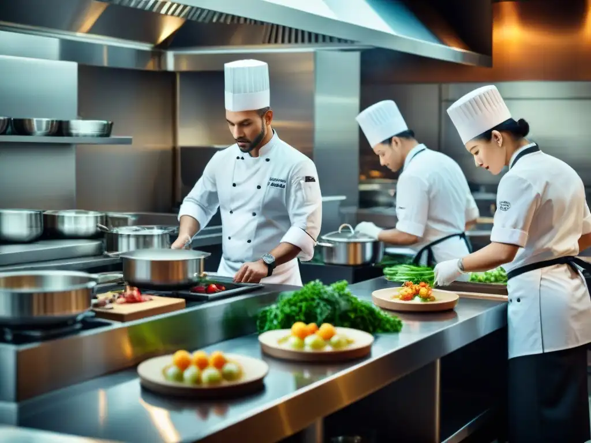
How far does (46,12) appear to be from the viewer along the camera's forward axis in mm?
5031

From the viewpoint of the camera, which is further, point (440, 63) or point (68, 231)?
point (440, 63)

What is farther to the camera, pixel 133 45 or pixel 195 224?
pixel 133 45

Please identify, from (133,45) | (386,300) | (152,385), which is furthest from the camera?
(133,45)

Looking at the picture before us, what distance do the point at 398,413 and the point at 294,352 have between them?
73cm

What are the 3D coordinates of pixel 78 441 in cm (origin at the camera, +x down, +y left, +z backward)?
(44, 43, -164)

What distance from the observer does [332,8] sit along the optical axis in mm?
3604

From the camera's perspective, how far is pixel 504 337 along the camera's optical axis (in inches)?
143

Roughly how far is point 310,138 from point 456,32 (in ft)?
5.50

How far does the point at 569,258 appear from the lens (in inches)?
128

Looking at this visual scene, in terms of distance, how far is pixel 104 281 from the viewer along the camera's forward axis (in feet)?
9.04

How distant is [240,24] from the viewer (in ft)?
19.8

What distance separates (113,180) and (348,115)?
1764mm

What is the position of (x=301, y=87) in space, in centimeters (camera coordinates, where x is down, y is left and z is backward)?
(-94, -4, -575)

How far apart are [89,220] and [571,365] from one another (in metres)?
2.57

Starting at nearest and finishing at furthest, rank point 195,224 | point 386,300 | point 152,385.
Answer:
point 152,385, point 386,300, point 195,224

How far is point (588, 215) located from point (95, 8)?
3.40m

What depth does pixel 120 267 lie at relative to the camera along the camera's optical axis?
4547 mm

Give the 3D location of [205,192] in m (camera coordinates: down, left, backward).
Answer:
(-0.14, 0.42, -3.83)

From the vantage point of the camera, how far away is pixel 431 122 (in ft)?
22.1

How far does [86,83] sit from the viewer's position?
558 centimetres

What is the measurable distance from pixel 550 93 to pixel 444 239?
256 centimetres

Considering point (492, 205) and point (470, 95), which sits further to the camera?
point (492, 205)
